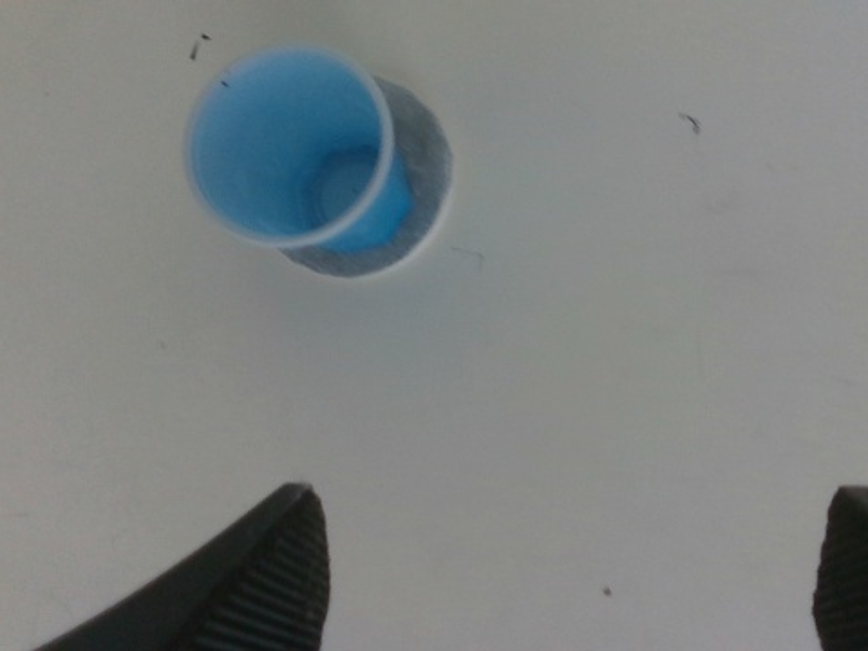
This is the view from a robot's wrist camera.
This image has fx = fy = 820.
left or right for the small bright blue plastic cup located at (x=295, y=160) left
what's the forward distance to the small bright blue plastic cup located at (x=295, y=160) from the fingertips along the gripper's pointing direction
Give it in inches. 9.4
